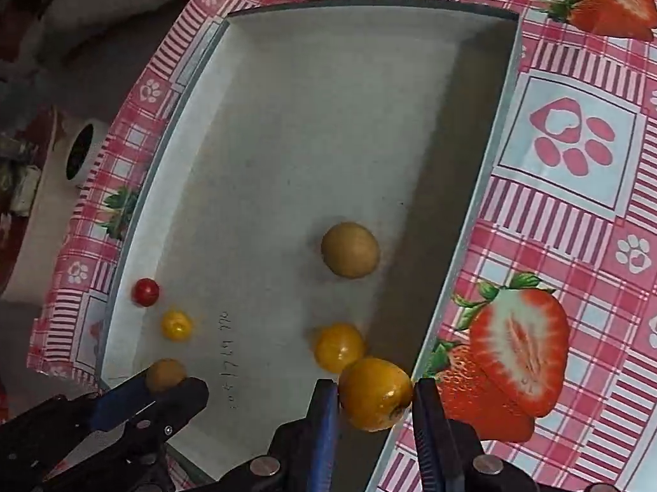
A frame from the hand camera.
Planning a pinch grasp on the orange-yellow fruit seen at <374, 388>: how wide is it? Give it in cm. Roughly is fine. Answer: 2 cm
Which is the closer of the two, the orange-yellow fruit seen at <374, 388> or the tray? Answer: the orange-yellow fruit
